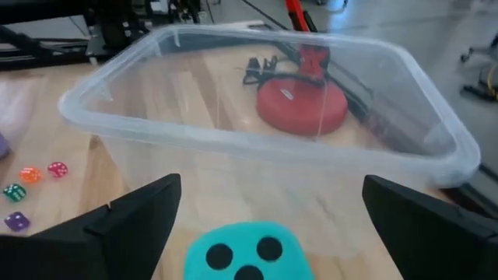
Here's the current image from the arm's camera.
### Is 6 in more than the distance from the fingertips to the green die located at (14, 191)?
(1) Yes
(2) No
2

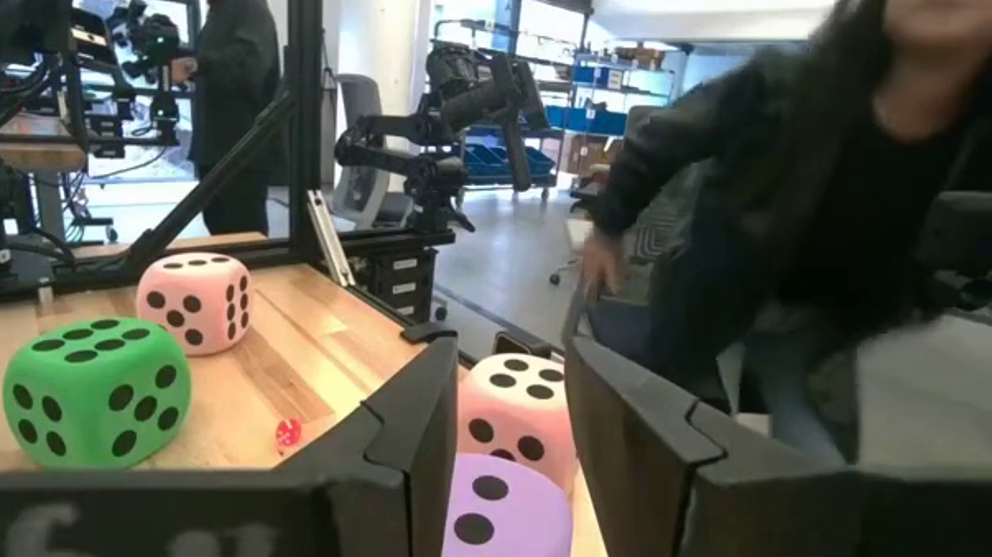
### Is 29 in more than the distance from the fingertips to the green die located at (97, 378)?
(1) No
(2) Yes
2

